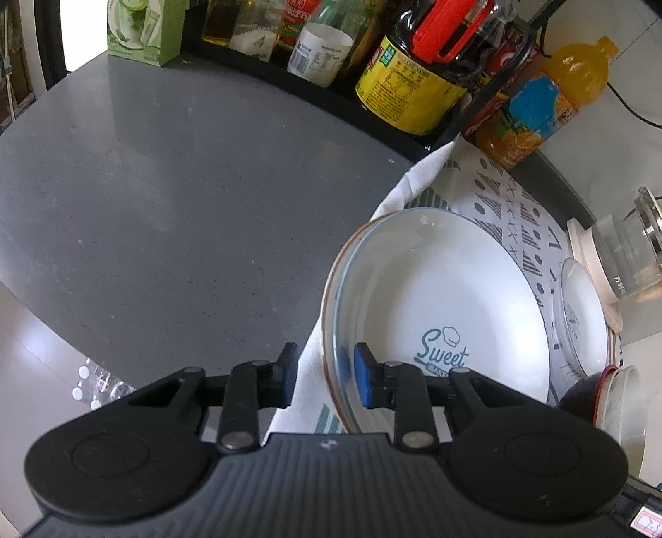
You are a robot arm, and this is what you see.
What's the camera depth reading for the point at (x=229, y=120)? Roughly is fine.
244 mm.

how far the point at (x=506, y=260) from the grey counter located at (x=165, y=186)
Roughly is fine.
276 mm.

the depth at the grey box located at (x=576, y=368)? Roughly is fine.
Not in view.

